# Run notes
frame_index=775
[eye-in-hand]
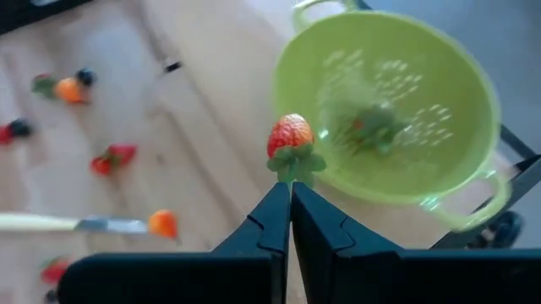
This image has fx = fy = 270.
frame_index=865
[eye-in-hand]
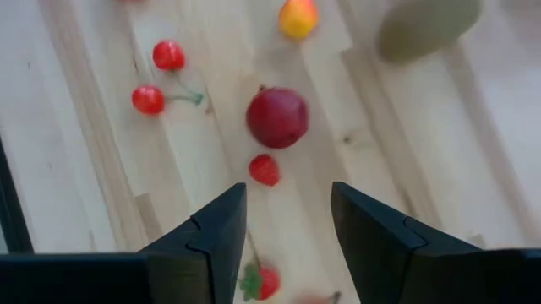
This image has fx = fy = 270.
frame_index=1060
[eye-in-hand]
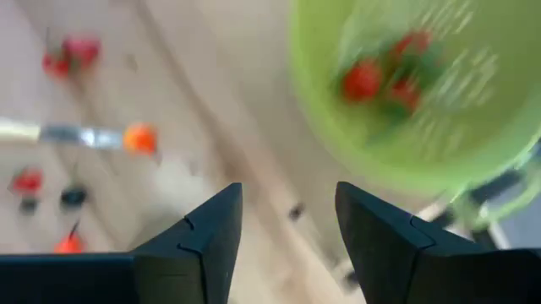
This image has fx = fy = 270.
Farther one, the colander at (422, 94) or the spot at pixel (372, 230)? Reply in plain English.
The colander at (422, 94).

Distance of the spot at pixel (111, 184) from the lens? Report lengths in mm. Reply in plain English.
The depth is 322 mm.

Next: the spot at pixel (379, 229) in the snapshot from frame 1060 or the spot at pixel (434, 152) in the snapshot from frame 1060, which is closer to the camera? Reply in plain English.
The spot at pixel (379, 229) in the snapshot from frame 1060, by the look of it.

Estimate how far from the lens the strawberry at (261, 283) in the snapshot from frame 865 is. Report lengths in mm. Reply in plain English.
About 211 mm from the camera.

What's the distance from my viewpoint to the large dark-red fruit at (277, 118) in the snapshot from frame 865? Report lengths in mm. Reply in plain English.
Approximately 191 mm.

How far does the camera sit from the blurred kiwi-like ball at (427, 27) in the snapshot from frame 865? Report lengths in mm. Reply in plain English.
I'd say 192 mm.

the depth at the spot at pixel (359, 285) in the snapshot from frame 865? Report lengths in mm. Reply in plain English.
The depth is 84 mm.

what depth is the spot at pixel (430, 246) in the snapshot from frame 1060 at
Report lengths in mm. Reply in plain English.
Depth: 61 mm.

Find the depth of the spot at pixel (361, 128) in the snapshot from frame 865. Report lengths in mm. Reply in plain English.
231 mm from the camera.

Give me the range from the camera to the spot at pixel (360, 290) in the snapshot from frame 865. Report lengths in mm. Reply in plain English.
Maybe 84 mm.

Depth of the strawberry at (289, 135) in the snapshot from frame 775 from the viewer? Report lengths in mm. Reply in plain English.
136 mm from the camera.

